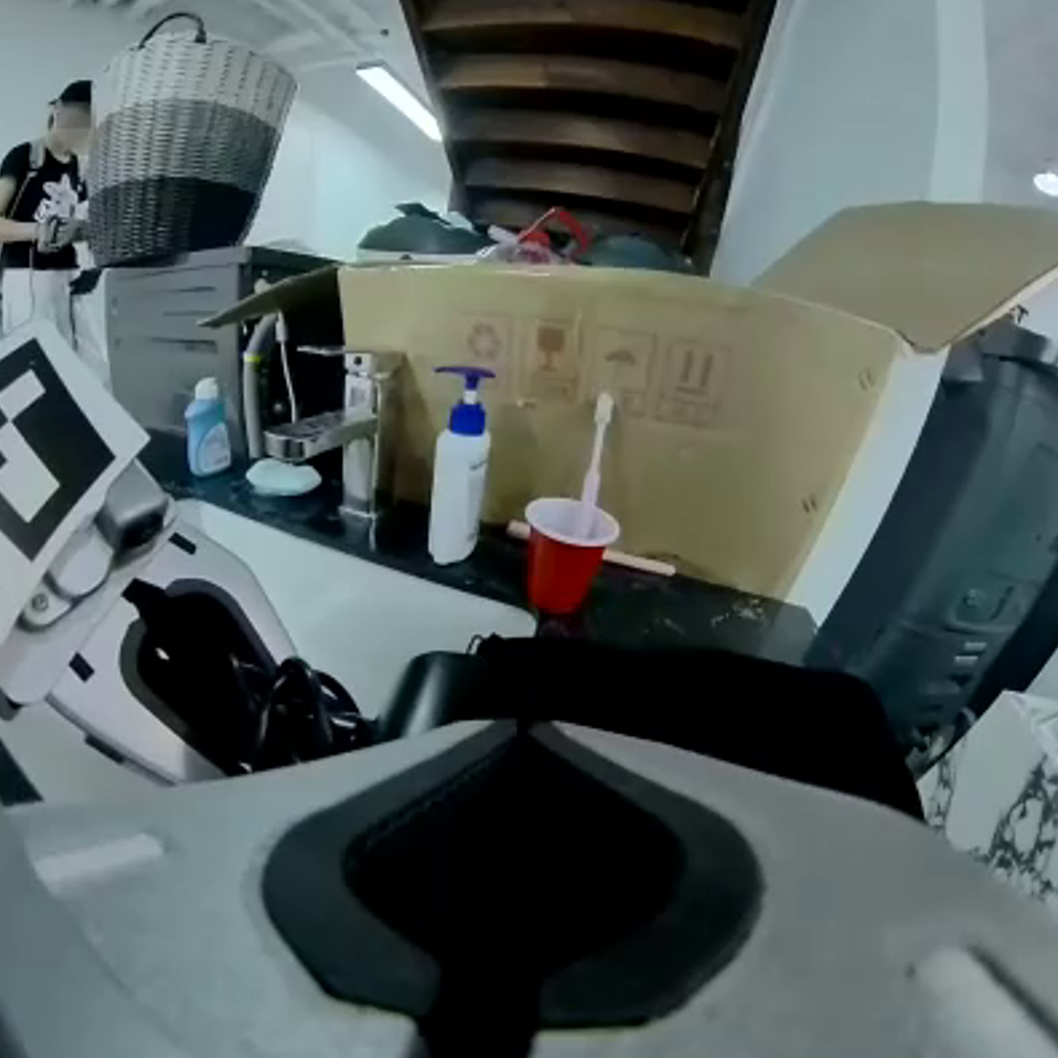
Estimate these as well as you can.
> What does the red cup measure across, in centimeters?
5.6
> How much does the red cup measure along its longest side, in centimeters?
9.4
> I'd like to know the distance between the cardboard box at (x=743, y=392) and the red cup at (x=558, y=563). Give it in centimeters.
20.7
